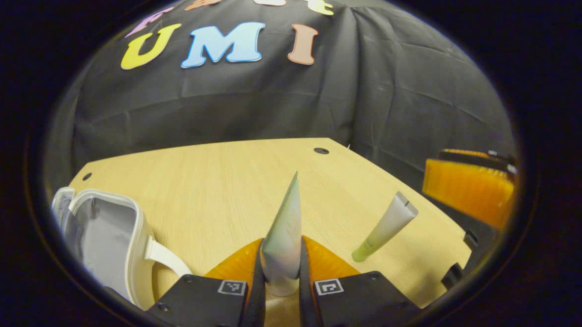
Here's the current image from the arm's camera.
Tell me which of the spot at [406, 98] and the light wooden table located at [203, 186] sits nearer to the lens.
Answer:
the light wooden table located at [203, 186]
Is the spot at [366, 271] in front of the spot at [408, 164], as seen from the camera? Write 1 for yes and 0 for no.
Answer:
1
From the camera's point of view, is the spot at [365, 188] or the spot at [227, 91] farther away?
Answer:
the spot at [227, 91]
What's the spatial distance between the light wooden table located at [203, 186] and the spot at [253, 104]?
Answer:
612 mm
How far is the spot at [365, 188] to the spot at [366, 271]?
Answer:
273 mm
